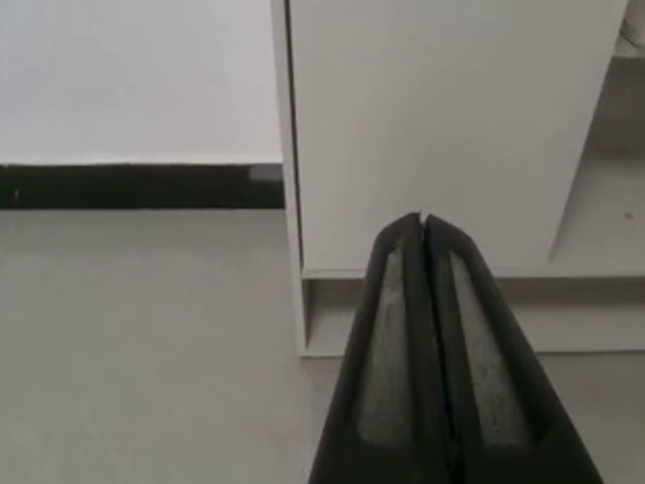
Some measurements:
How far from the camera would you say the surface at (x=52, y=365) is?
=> 70.2 centimetres
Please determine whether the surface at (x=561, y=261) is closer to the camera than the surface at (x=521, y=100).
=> No
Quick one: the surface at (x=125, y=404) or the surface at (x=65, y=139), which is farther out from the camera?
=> The surface at (x=65, y=139)
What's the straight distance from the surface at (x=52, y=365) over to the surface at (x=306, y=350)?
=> 25.7 centimetres
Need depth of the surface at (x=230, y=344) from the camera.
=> 71.2 centimetres
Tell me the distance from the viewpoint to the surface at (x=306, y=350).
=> 67.7 centimetres
